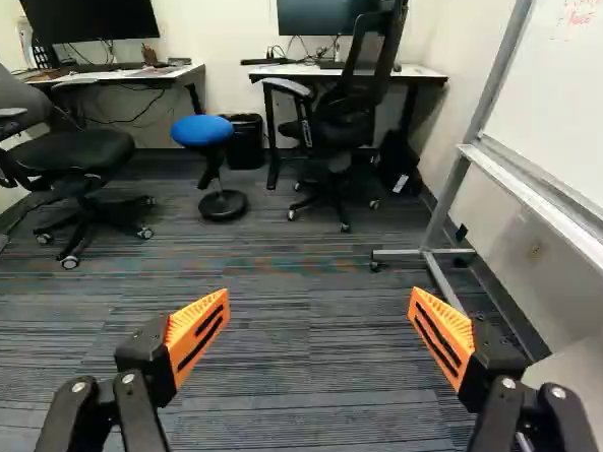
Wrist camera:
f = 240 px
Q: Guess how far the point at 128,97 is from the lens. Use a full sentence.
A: From where the picture was taken, the point at 128,97 is about 2127 millimeters away.
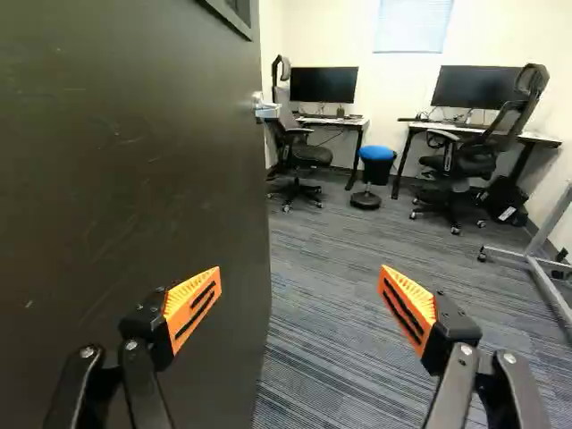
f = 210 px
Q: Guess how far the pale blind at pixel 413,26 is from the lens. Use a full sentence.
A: From where the picture was taken, the pale blind at pixel 413,26 is about 2152 millimeters away.
